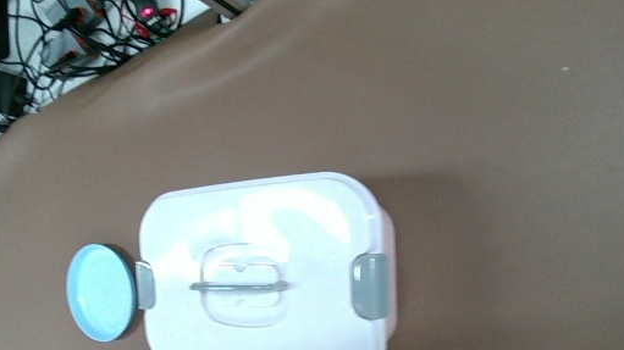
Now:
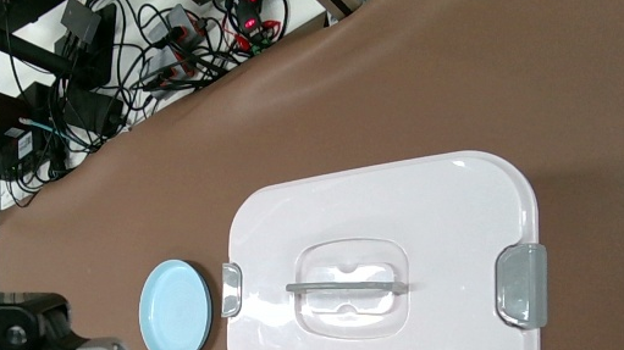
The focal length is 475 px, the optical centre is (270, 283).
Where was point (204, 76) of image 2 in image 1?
[107, 61]
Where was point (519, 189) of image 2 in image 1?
[366, 207]
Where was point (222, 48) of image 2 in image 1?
[123, 32]
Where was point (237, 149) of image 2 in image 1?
[145, 138]
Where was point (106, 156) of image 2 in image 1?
[16, 139]
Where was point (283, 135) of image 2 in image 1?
[187, 127]
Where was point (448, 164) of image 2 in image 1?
[313, 184]
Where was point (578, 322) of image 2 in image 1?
[429, 298]
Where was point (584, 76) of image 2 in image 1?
[432, 90]
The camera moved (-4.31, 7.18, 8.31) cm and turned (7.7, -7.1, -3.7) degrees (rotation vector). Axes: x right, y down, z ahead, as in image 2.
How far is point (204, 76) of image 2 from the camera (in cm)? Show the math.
In image 1: (107, 61)
Lens distortion: small
Corrected for the turn = (107, 61) rotated by (-7.7, 7.1, 3.7) degrees = (188, 133)
Parallax in y = 133 - 76 = 57 px
Pixels from centre = 133 - 283 = -150 px
Depth = (focal length * move down - pixels from centre * move ahead) / parallax = (475 * 7.18 - (-150) * 8.31) / 57 = (3410.5 - (-1246.5)) / 57 = 4657 / 57 = 81.7 cm
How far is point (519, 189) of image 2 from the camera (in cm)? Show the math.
In image 1: (366, 207)
Lens distortion: small
Corrected for the turn = (366, 207) rotated by (-7.7, 7.1, 3.7) degrees = (430, 278)
Parallax in x = 430 - 519 = -89 px
Pixels from centre = 430 - 270 = 160 px
Depth = (focal length * move right - pixels from centre * move ahead) / parallax = (475 * (-4.31) - 160 * 8.31) / (-89) = (-2047.25 - 1329.6) / (-89) = -3376.85 / (-89) = 37.9 cm
